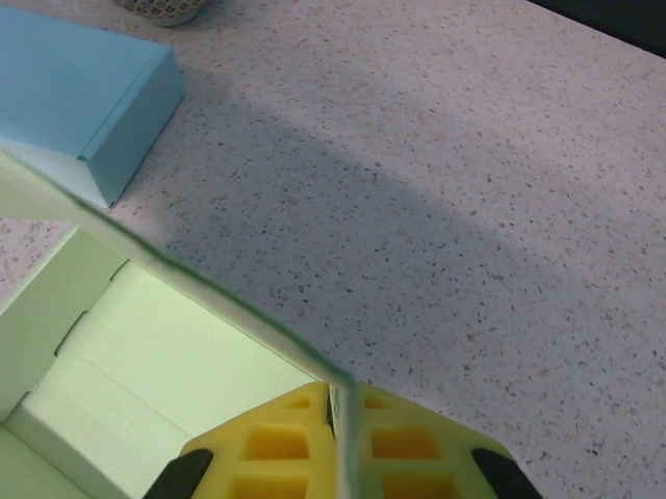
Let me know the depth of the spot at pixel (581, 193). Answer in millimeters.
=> 283 mm
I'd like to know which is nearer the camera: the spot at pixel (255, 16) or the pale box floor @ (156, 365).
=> the pale box floor @ (156, 365)
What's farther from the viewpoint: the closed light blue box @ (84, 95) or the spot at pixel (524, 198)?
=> the spot at pixel (524, 198)
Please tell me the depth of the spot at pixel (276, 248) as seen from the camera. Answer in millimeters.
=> 249 mm
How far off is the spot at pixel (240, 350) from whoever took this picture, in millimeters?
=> 217 mm
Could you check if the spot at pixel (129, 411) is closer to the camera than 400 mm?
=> yes
